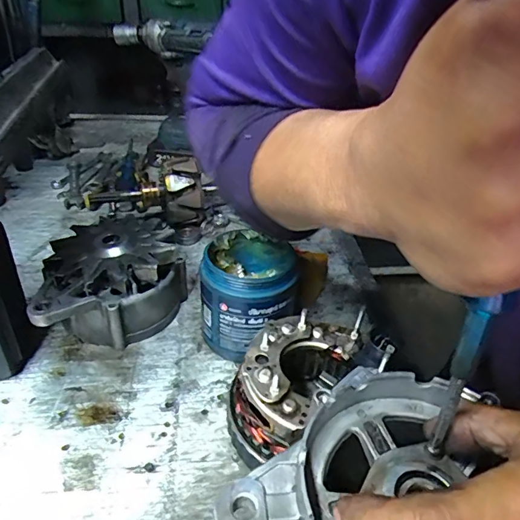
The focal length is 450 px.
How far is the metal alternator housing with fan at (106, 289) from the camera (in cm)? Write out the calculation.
Edge pixels: (30, 299), (186, 298)
Real size ≈ 16.3 cm
Size in the image = √((186 - 30)² + (299 - 298)²) = 156 px
Depth = focal length × real size / size in the image = 450 × 16.3 / 156 = 47.0 cm
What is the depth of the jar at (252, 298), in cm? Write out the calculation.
Edge pixels: (238, 229), (238, 363)
Real size ≈ 13.2 cm
Size in the image = 363 - 229 = 134 px
Depth = focal length × real size / size in the image = 450 × 13.2 / 134 = 44.3 cm
